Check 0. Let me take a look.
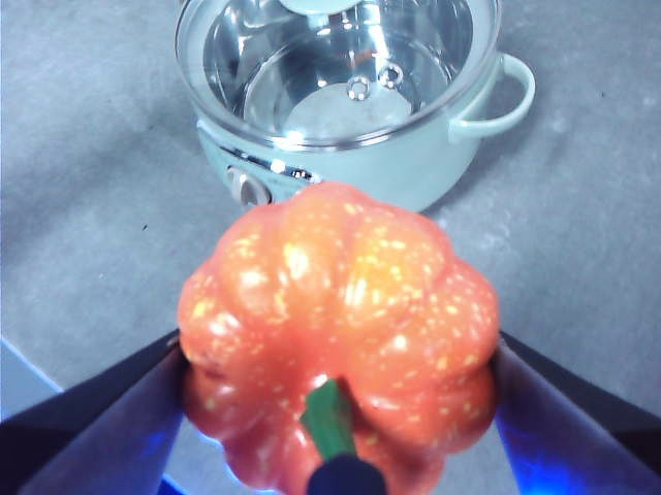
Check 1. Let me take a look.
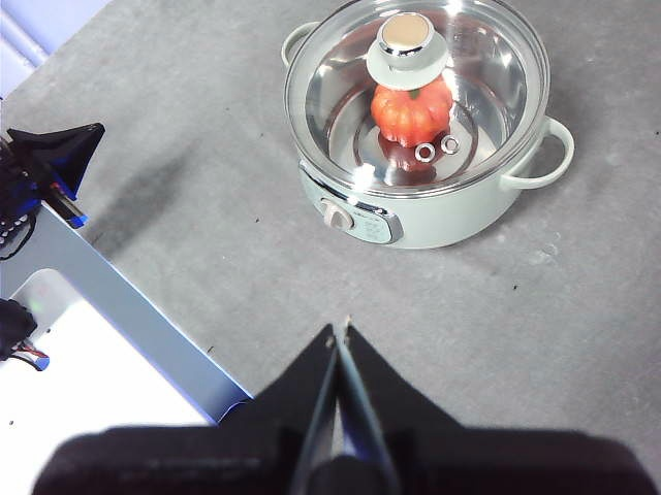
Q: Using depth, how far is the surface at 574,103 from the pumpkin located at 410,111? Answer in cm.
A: Approx. 23 centimetres
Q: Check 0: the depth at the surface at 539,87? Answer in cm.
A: Approx. 47 centimetres
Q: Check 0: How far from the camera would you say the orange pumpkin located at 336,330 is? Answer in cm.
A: Approx. 10 centimetres
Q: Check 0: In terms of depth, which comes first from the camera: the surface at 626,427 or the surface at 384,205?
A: The surface at 626,427
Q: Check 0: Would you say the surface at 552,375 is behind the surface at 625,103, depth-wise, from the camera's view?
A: No
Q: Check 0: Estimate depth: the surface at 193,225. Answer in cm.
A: Approx. 45 centimetres
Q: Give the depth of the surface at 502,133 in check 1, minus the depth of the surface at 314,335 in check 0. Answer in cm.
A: 39 centimetres
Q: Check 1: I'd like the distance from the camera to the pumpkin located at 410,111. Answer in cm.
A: Approx. 44 centimetres
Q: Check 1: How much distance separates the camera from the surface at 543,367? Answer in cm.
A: Approx. 44 centimetres
